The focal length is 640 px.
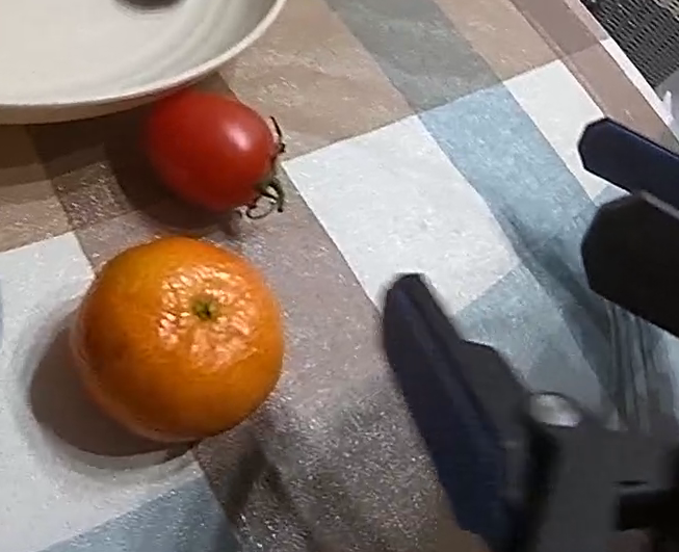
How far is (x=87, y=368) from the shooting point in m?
0.11

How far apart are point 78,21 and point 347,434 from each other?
13.8cm

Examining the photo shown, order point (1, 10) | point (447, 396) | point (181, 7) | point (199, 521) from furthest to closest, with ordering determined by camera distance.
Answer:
point (181, 7)
point (1, 10)
point (199, 521)
point (447, 396)

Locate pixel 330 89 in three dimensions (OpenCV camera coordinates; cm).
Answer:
(-0.2, -6.2, 20.8)

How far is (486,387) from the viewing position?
0.293ft

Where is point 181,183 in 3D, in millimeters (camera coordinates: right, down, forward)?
(-37, -22, 147)

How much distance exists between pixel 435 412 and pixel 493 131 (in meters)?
0.17

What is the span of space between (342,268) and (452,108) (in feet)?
0.31

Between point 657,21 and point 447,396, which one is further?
point 657,21

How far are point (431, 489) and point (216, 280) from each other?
0.08 metres

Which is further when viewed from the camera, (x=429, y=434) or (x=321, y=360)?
(x=321, y=360)

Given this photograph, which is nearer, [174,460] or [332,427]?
[174,460]

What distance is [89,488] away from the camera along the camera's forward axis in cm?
12.0

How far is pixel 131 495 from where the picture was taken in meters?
0.12

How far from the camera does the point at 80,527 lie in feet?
0.38

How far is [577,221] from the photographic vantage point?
0.804 ft

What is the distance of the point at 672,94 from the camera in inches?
63.76

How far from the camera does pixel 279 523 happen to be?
0.452 feet

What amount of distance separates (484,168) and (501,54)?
81mm

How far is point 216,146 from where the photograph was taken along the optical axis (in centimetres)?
14.4

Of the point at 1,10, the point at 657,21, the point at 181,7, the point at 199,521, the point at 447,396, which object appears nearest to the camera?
the point at 447,396

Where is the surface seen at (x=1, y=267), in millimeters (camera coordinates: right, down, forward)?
(-74, 1, 129)

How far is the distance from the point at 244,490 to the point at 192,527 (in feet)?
0.05
